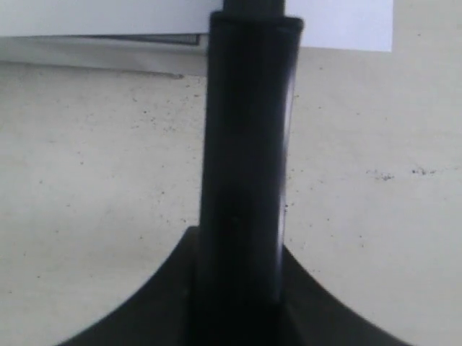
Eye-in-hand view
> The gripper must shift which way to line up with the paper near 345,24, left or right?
Right.
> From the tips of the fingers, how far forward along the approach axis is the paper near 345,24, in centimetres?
Roughly 1.8 cm.
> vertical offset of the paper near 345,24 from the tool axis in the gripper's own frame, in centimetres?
7.2 cm up.
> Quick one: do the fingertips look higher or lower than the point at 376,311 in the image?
Higher.
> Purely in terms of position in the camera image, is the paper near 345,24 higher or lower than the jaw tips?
Higher.
